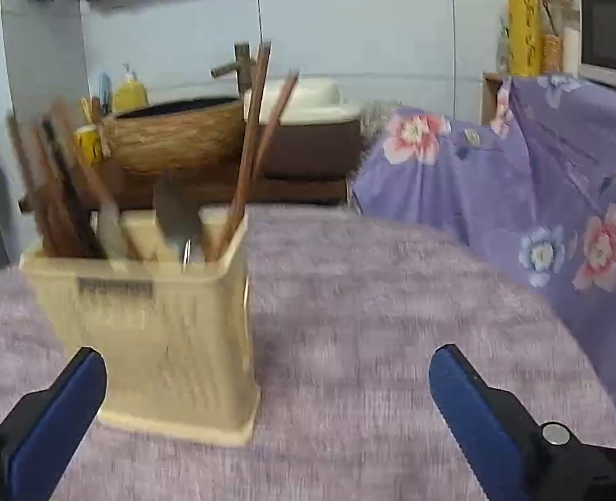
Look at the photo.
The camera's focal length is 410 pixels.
Let me know the depth of the chopsticks at pixel <247, 152>. Use cm. Roughly is fine. Say it as you would aloud.
Twenty-four centimetres.
What's the z-distance of pixel <300, 45> from the camera in cm? Roughly is fine. Say it as you would aloud.
One hundred eight centimetres.
does pixel <418, 201> sit closer to the lens than pixel <63, 249> does
No.
Please report the distance between the lens and pixel <582, 115>. Use cm. Roughly is fine. Say it as you would aloud.
Sixty-five centimetres.
pixel <381, 83> or pixel <549, 147> nearer to camera
Pixel <549, 147>.
